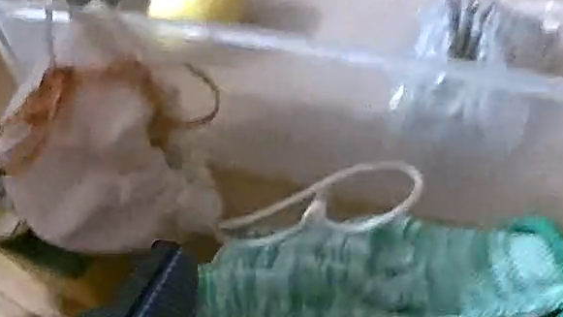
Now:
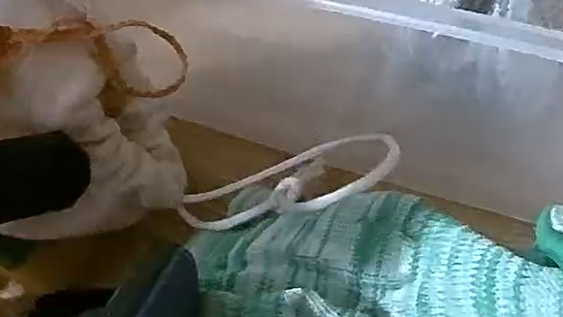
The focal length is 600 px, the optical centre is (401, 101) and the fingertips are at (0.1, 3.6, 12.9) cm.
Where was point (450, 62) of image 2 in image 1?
[444, 104]
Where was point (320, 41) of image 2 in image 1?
[342, 92]
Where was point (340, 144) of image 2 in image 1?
[350, 180]
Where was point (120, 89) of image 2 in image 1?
[164, 121]
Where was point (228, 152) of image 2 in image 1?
[255, 188]
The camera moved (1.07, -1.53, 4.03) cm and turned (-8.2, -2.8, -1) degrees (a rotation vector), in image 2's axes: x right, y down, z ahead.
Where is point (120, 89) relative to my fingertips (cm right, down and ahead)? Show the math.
Same point in image 1: (164, 121)
Lens distortion: too large to triangulate
Depth by eye ≈ 12.9 cm
Right of the camera ≈ -6.6 cm
Down from the camera ≈ -0.3 cm
From the fingertips = (right, down, depth) − fingertips = (-6.6, -0.3, 12.9) − (0.1, 3.6, 12.9) = (-6.7, -3.9, 0.0) cm
Is that point where the fingertips would close? no
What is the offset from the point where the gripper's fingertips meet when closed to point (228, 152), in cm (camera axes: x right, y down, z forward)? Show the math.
Same point in image 1: (255, 188)
Lens distortion: small
Without the rotation = (255, 188) rotated by (8.2, 2.8, 1) degrees = (286, 99)
Parallax in x = 286 − 228 = 58 px
Pixels from centre = 286 − 401 = -115 px
Depth = (focal length × move right − pixels from centre × move ahead) ÷ parallax = (600 × 1.07 − (-115) × 4.03) ÷ 58 = (642 − (-463.45)) ÷ 58 = 1105.45 ÷ 58 = 19.1 cm
Right of the camera ≈ -5.7 cm
Down from the camera ≈ 1.7 cm
From the fingertips = (right, down, depth) − fingertips = (-5.7, 1.7, 19.1) − (0.1, 3.6, 12.9) = (-5.8, -1.9, 6.2) cm
Is that point where the fingertips would close? no
